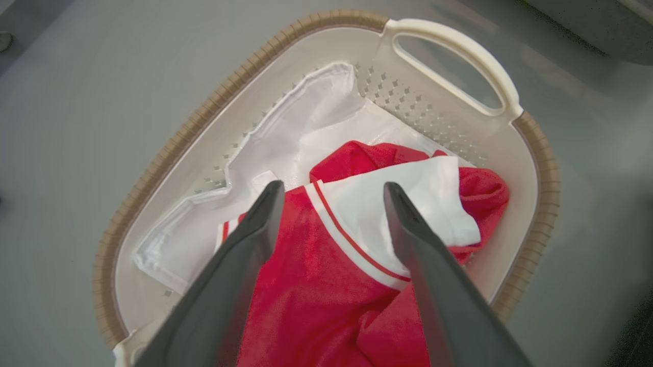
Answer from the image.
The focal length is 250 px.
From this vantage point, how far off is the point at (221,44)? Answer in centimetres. 36.5
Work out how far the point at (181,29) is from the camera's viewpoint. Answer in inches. 14.6
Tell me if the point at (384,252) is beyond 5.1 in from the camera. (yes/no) Yes.
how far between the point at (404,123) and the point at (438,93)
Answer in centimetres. 5.9
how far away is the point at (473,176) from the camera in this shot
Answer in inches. 7.8
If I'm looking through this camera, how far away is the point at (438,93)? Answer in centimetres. 20.2
